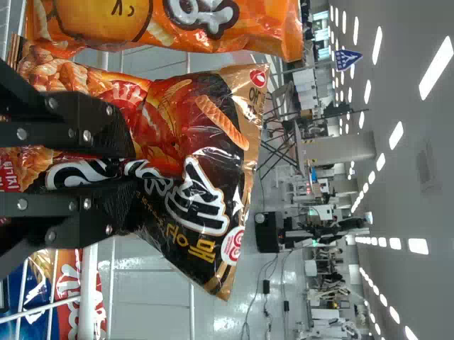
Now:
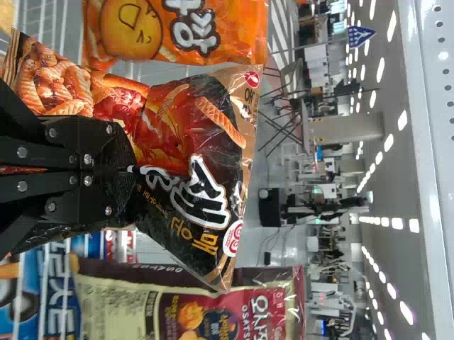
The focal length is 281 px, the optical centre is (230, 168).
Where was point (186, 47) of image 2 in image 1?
[188, 24]
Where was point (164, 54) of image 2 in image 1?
[154, 33]
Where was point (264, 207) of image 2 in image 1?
[261, 232]
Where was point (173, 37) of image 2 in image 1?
[168, 9]
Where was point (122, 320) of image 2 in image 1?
out of view
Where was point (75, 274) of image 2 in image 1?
out of view
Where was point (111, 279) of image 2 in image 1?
out of view
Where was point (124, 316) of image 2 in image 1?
out of view
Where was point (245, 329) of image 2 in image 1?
out of view
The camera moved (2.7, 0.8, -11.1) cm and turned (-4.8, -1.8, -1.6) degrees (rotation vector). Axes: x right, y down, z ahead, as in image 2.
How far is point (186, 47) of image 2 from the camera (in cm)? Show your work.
In image 1: (188, 24)
Lens distortion: small
With the camera's turn undone = (188, 24) rotated by (4.8, 1.8, 1.6) degrees = (200, -8)
Shift in y = -8 − 47 = -55 px
Pixels from centre = -8 − 168 = -176 px
Depth = (focal length × move down − pixels from centre × move ahead) ÷ shift = (281 × 0.8 − (-176) × (-11.1)) ÷ (-55) = (224.8 − 1953.6) ÷ (-55) = -1728.8 ÷ (-55) = 31.4 cm
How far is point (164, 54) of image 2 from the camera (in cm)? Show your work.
In image 1: (154, 33)
Lens distortion: small
With the camera's turn undone = (154, 33) rotated by (4.8, 1.8, 1.6) degrees = (164, 2)
Shift in y = 2 − 54 = -52 px
Pixels from centre = 2 − 168 = -166 px
Depth = (focal length × move down − pixels from centre × move ahead) ÷ shift = (281 × 0.8 − (-166) × (-11.1)) ÷ (-52) = (224.8 − 1842.6) ÷ (-52) = -1617.8 ÷ (-52) = 31.1 cm
